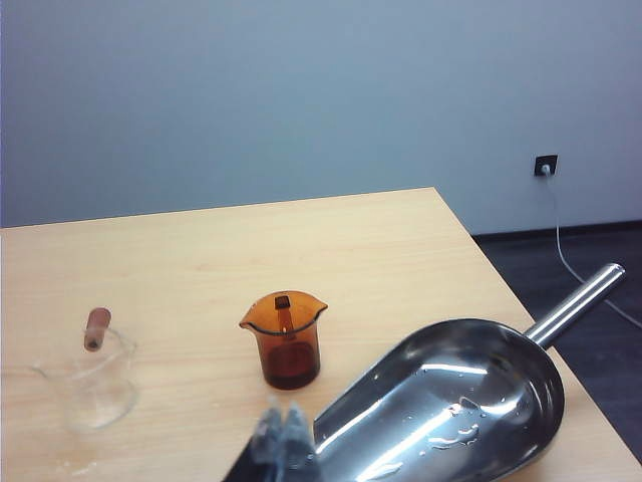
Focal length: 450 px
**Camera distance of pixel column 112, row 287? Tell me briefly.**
About 54.1 cm.

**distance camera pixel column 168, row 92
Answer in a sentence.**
Its depth is about 161.5 cm.

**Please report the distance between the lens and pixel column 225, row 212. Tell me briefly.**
71.7 cm, roughly.

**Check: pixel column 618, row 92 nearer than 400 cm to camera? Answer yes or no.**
Yes

